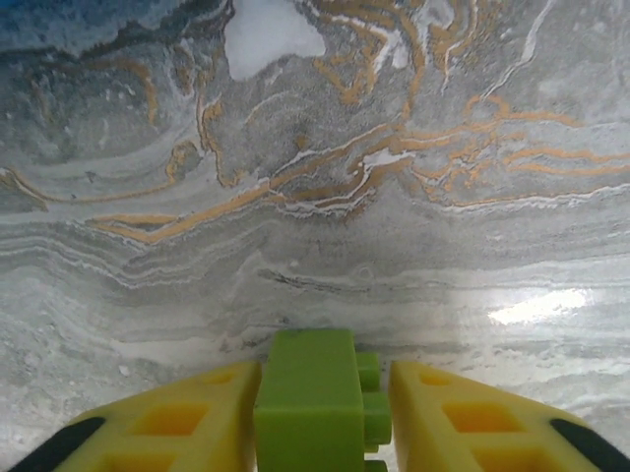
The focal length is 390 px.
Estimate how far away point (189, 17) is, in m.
0.08
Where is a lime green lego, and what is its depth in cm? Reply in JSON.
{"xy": [320, 410], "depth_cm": 6.5}
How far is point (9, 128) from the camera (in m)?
0.09
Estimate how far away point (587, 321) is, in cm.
9.4
